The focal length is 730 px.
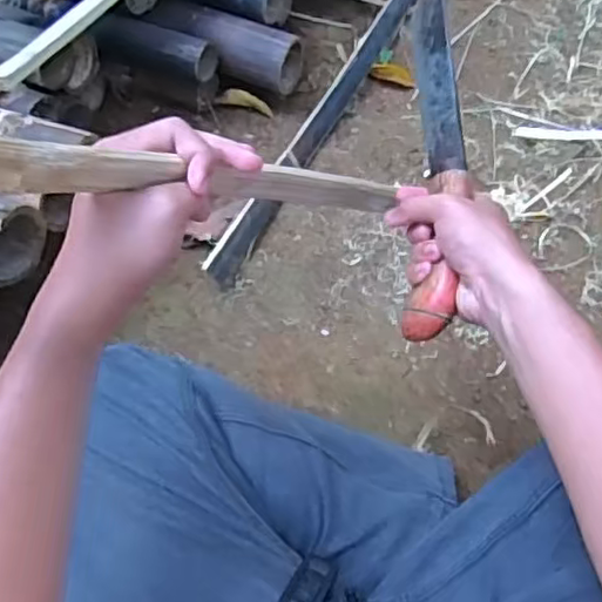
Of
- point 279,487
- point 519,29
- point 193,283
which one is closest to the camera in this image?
point 279,487

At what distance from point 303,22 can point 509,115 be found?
1.114 ft

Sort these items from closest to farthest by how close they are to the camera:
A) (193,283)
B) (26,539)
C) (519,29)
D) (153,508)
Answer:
(26,539), (153,508), (193,283), (519,29)

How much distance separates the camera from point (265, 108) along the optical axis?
100.2cm

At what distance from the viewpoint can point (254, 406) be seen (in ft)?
2.31

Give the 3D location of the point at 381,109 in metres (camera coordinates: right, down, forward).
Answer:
(0.117, -0.276, 1.037)

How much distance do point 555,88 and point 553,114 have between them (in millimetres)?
44

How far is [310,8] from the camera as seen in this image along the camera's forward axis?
112.3 centimetres

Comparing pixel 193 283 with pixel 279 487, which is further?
pixel 193 283

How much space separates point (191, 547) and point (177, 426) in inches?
4.40

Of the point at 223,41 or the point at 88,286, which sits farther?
the point at 223,41

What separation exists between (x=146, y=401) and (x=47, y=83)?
408 mm

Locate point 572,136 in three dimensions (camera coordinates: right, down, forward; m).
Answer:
(0.373, -0.226, 0.965)

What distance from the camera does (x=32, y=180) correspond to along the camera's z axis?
0.35m

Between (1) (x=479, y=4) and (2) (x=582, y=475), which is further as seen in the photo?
(1) (x=479, y=4)

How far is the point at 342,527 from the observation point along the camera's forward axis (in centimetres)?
66.3

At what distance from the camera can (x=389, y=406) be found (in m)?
0.84

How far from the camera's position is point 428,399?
842 mm

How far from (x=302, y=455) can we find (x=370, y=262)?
31.4cm

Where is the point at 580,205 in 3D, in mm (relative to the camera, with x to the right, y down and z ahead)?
(362, -123, 912)

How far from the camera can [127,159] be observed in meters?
0.40

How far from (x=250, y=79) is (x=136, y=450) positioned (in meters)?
0.55

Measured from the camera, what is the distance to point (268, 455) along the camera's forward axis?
0.68 metres
